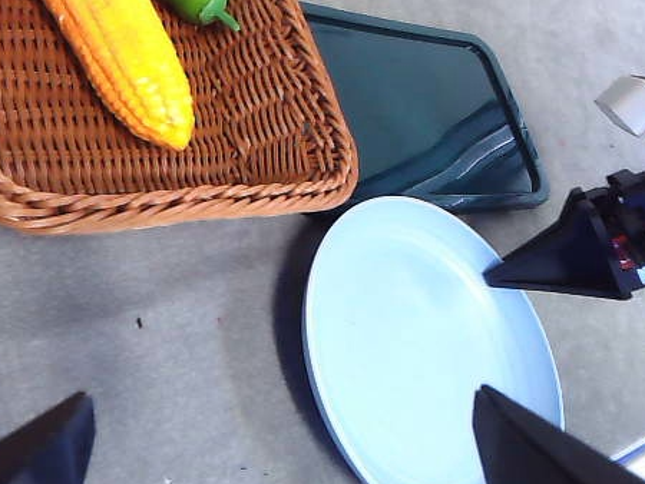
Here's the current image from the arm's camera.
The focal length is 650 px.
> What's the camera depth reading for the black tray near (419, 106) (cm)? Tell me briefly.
Estimated at 50.2 centimetres.
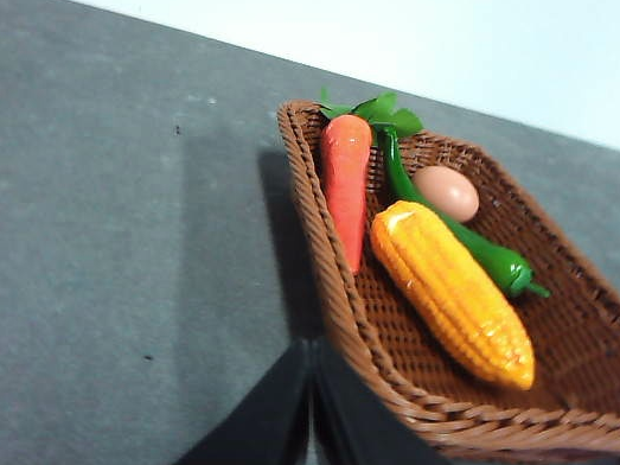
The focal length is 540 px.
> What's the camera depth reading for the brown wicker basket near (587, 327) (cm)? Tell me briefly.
Estimated at 32.6 centimetres.
